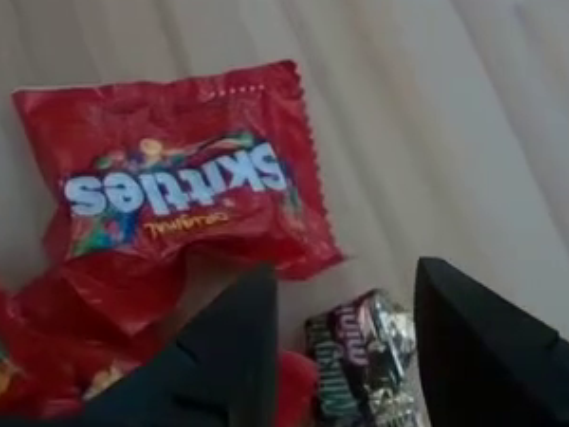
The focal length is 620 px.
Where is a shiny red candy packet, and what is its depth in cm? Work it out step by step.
Position in the image: (177, 160)
Endpoints: (55, 217), (313, 155)
Apparent size = sqrt((313 - 55)**2 + (217 - 155)**2) = 265 px
Physical size ~ 7.0 cm
Depth = focal length * physical size / apparent size = 620 * 7.0 / 265 = 16.4 cm
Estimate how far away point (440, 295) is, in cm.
8.7
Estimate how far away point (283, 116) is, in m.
0.174
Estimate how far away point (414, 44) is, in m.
0.197
